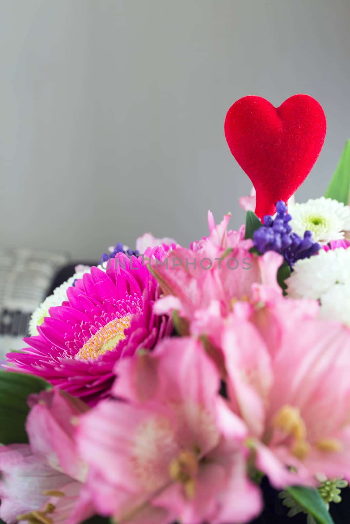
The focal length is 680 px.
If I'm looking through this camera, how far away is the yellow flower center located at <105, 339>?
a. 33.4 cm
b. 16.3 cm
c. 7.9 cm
a.

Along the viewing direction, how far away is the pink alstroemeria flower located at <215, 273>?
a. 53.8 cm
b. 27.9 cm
b.

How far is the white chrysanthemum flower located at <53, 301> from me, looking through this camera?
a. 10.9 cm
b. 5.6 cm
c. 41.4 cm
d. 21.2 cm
c.

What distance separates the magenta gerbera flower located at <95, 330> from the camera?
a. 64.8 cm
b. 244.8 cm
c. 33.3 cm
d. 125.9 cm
c.

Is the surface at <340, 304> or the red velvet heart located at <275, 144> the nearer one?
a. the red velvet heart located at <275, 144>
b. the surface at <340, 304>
b.

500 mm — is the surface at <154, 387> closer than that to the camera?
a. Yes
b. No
a.

